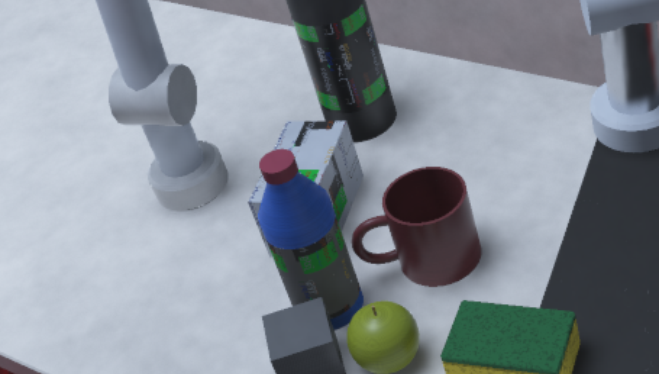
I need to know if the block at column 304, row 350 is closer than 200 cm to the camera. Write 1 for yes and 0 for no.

1

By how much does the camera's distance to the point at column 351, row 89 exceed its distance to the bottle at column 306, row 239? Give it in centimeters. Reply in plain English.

21.8 cm, approximately.

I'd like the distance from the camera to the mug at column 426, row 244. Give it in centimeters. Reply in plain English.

108.7 cm or so.

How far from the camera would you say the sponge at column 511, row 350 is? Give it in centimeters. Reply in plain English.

Approximately 99.5 cm.

